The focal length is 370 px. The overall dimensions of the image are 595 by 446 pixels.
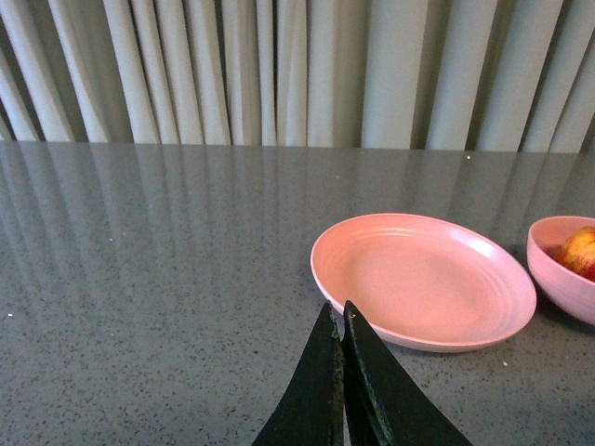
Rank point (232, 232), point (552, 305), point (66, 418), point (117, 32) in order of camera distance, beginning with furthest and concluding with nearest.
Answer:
point (117, 32) > point (232, 232) > point (552, 305) > point (66, 418)

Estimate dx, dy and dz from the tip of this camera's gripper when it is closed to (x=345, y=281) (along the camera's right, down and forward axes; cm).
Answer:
(3.7, 2.8, 25.0)

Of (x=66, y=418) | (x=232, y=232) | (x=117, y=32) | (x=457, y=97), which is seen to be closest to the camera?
(x=66, y=418)

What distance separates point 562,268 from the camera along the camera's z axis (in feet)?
0.923

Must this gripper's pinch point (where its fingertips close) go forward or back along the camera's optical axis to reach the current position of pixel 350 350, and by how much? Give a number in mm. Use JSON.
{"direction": "back", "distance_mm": 23}

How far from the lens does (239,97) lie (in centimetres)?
67.9

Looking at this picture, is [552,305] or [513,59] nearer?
[552,305]

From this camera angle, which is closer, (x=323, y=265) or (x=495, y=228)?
(x=323, y=265)

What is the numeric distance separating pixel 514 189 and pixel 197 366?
0.532m

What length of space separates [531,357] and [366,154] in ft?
1.581

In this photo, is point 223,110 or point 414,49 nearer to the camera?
point 414,49

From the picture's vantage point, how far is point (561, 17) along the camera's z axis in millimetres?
609

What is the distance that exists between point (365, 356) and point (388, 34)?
0.671m

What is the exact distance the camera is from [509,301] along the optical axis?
1.047ft

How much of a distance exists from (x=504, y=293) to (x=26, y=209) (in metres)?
0.569

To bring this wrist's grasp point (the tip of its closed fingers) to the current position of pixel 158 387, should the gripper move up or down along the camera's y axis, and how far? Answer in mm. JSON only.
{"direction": "down", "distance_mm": 88}

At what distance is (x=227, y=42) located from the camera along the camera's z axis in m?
0.630

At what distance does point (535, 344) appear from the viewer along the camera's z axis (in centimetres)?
29.3

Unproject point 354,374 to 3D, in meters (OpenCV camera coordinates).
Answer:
(0.012, 0.030, 0.077)

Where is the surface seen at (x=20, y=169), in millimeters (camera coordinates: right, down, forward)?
(-459, -98, 609)

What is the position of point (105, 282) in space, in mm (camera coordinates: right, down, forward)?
(-183, 52, 352)

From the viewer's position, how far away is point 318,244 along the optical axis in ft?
1.193

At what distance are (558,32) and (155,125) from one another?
2.411ft

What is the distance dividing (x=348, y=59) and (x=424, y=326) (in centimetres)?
52.8

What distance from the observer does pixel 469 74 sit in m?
0.654

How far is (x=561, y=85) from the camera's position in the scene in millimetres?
652

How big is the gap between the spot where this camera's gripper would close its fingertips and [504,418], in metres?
0.211
